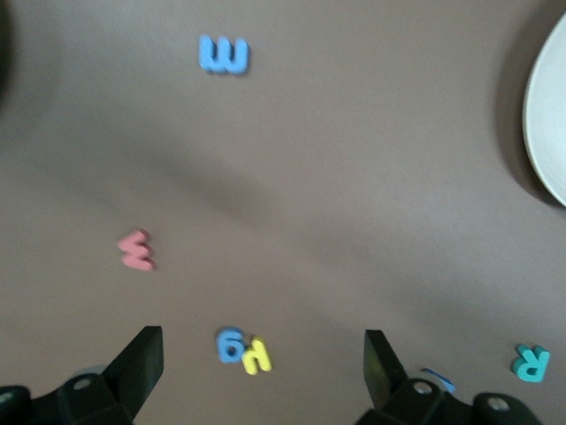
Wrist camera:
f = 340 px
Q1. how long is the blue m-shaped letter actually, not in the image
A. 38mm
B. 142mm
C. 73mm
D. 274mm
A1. A

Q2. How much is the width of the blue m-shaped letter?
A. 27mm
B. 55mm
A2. A

